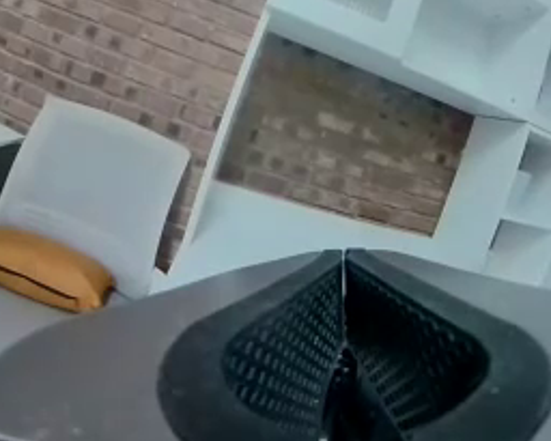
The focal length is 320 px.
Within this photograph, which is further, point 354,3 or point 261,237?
point 261,237

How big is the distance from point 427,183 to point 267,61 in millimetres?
632

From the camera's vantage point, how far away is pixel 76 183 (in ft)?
2.687

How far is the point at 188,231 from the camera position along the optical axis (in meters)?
0.668

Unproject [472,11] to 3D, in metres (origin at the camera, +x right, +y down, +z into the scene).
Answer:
(0.566, -0.571, 0.686)

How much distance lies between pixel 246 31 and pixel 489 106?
2.215 feet

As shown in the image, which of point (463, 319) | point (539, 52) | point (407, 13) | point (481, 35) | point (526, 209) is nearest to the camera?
point (463, 319)

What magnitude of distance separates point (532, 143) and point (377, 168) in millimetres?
483

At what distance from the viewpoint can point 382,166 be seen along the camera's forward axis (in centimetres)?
94.8

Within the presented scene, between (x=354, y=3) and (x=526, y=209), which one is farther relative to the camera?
(x=526, y=209)

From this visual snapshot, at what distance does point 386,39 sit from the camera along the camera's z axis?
20.62 inches

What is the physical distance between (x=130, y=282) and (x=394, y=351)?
87.4 centimetres

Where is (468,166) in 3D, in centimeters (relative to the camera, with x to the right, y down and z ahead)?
(54.8, -12.5, 83.3)

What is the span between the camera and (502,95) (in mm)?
691

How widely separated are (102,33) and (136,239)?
1.808ft

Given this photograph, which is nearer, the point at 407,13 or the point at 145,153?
the point at 407,13

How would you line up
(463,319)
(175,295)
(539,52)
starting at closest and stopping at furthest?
(463,319)
(175,295)
(539,52)

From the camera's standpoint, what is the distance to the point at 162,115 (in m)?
0.854

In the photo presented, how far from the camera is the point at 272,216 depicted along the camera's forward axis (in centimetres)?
88.8

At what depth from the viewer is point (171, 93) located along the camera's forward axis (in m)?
0.833

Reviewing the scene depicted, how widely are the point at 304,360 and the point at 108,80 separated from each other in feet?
3.081

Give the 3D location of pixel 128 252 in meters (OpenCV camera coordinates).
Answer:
(-0.365, 0.093, 0.842)

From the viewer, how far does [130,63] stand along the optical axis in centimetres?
79.6
